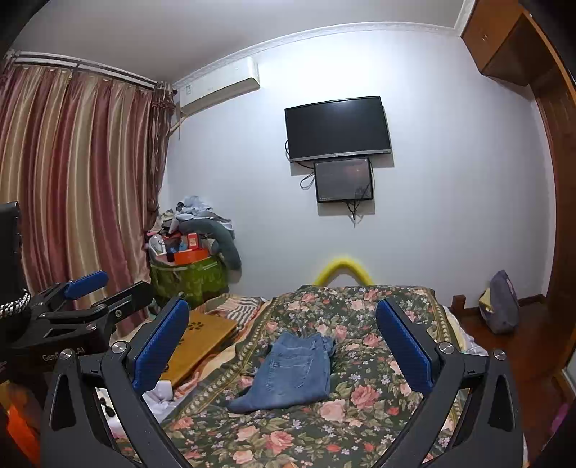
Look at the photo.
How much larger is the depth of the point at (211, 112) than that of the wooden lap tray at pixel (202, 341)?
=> Roughly 3.4 ft
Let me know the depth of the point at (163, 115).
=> Roughly 6.0 ft
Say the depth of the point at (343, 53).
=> Roughly 4.2 ft
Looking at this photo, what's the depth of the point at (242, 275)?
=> Roughly 6.3 ft
